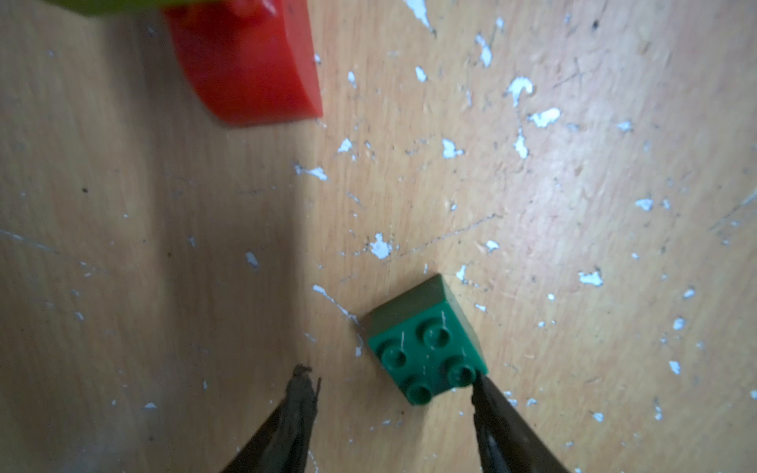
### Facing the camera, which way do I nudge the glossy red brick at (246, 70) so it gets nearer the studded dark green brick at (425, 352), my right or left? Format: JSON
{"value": "left"}

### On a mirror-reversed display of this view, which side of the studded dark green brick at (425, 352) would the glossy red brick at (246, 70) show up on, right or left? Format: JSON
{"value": "right"}

